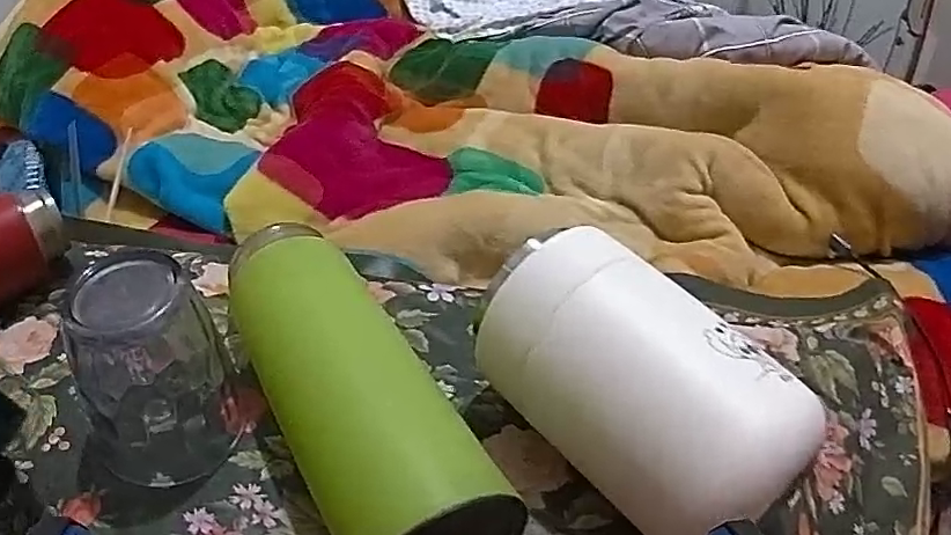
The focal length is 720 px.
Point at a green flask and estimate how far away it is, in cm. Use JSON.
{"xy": [422, 515], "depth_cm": 21.4}
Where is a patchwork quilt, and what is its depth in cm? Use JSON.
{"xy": [236, 82], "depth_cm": 79.4}
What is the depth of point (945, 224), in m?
0.50
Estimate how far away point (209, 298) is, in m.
0.38
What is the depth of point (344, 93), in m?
0.67
